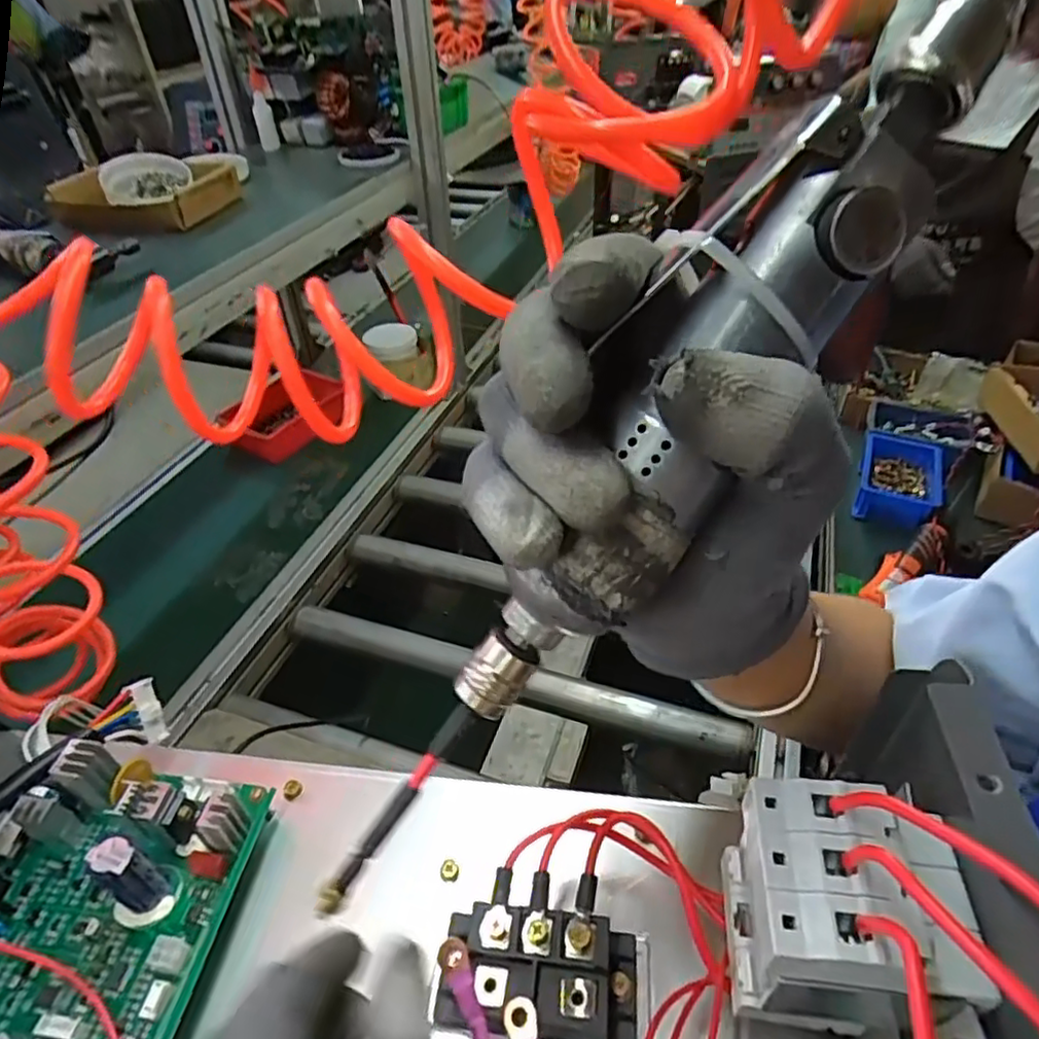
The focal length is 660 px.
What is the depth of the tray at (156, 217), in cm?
83.9
